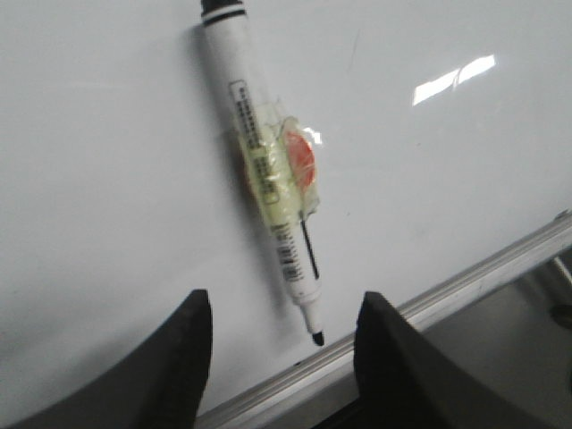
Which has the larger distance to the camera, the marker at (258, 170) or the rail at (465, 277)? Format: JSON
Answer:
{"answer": "rail"}
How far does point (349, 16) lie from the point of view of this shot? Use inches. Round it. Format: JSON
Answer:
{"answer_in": 7}
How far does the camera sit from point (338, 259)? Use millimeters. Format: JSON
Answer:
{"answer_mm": 195}
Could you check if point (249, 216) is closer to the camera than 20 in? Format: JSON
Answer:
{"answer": true}
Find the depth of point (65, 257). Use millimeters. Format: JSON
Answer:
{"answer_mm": 156}
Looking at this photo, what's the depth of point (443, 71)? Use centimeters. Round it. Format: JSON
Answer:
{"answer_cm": 20}
